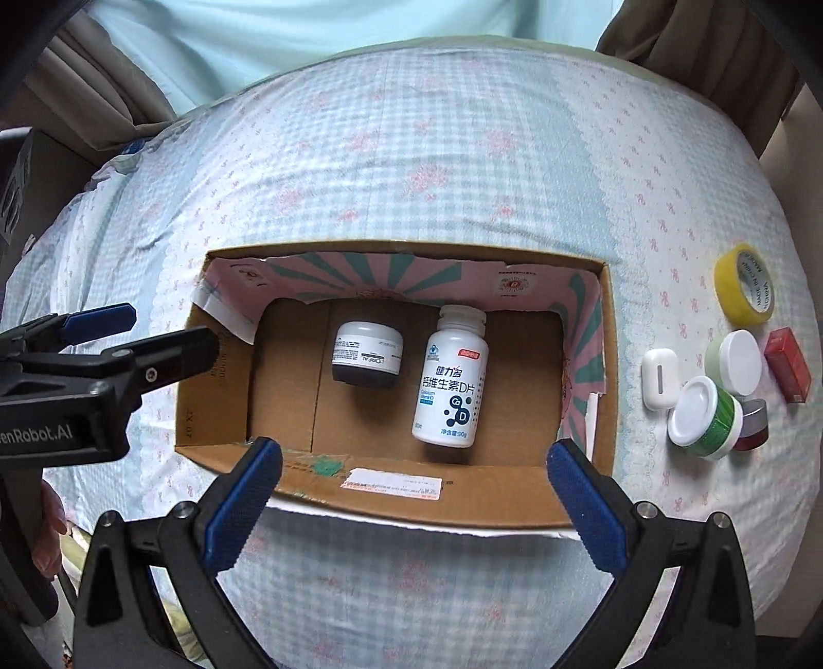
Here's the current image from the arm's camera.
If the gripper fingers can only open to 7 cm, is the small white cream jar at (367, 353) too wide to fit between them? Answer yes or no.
no

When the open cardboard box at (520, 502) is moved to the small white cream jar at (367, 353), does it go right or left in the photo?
left

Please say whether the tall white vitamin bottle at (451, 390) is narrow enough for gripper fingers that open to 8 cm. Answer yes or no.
yes

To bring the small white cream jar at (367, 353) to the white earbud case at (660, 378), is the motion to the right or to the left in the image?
right

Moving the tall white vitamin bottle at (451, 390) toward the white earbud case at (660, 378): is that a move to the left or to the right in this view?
right

